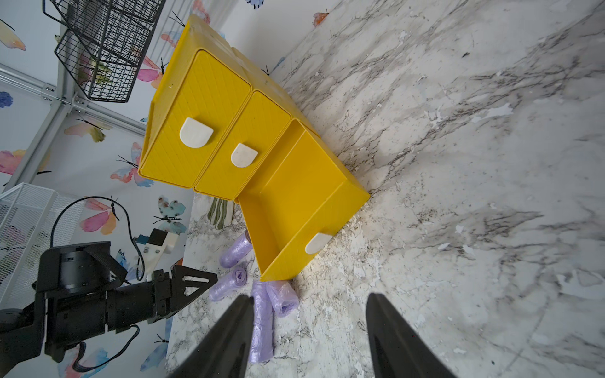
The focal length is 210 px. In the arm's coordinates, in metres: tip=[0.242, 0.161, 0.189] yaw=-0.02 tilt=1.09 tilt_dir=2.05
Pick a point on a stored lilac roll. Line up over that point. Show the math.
Stored lilac roll: at (240, 248)
Where the gripper would land: (424, 299)
Gap right in the picture ≈ -0.312 m
Gap up in the picture ≈ 0.078 m
Picture right, in the arm's axes = (cos(yaw), sin(yaw)) = (cos(-0.02), sin(-0.02)) = (1.000, -0.020)
Picture up, in the arm's axes = (-sin(yaw), cos(yaw)) = (0.020, 1.000)
Move = gap right × picture right + gap up × picture up = -0.312 × (1.000, -0.020) + 0.078 × (0.020, 1.000) = (-0.310, 0.084) m
Target = tip + move = (0.242, 0.161) + (-0.310, 0.084) = (-0.068, 0.245) m
Distance to move = √((-0.310)² + 0.084²) = 0.321 m
Lined up before the move (within 0.02 m)? 0.321 ≥ 0.02, so no
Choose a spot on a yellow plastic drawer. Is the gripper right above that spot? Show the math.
Yellow plastic drawer: at (259, 126)
Where the gripper would land: (424, 299)
Gap right in the picture ≈ -0.149 m
Gap up in the picture ≈ 0.216 m
Picture right, in the arm's axes = (cos(yaw), sin(yaw)) = (cos(-0.02), sin(-0.02)) = (1.000, -0.020)
Picture up, in the arm's axes = (-sin(yaw), cos(yaw)) = (0.020, 1.000)
Move = gap right × picture right + gap up × picture up = -0.149 × (1.000, -0.020) + 0.216 × (0.020, 1.000) = (-0.145, 0.219) m
Target = tip + move = (0.242, 0.161) + (-0.145, 0.219) = (0.097, 0.380) m
Distance to move = √((-0.145)² + 0.219²) = 0.263 m
Lined up (within 0.02 m)? 0.263 ≥ 0.02, so no
